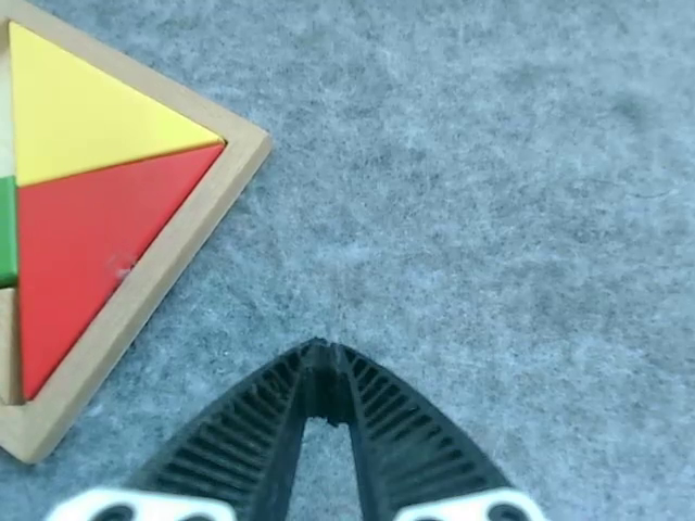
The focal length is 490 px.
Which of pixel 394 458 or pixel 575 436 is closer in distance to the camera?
pixel 394 458

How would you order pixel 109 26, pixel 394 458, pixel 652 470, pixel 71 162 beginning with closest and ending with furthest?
pixel 394 458, pixel 652 470, pixel 71 162, pixel 109 26

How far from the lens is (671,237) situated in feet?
0.517

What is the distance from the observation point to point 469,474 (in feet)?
0.280

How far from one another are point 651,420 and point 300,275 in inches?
4.46

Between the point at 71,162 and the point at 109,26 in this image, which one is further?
the point at 109,26

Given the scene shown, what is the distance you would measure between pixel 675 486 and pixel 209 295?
14.9cm

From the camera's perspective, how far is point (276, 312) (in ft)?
0.507

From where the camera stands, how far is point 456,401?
14.6 cm

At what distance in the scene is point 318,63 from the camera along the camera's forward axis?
18.1 centimetres

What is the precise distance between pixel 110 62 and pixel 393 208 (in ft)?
0.368

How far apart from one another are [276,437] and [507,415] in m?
0.079

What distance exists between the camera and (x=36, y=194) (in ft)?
0.515

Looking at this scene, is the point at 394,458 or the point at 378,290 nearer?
the point at 394,458

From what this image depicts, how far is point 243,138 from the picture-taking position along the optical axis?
0.163m

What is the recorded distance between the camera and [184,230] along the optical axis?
15.4cm

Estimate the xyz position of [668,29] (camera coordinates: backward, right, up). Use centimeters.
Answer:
(-18.1, 11.5, 8.6)

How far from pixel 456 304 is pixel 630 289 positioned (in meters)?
0.054

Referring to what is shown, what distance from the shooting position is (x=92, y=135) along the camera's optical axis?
16.3 centimetres

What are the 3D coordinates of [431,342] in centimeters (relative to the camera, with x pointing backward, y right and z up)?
(-15.1, 2.2, -2.5)

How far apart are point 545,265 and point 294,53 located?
11.8cm

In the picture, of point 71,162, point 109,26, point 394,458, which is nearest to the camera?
point 394,458

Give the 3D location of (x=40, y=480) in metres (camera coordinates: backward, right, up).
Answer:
(-0.141, -0.092, -0.063)
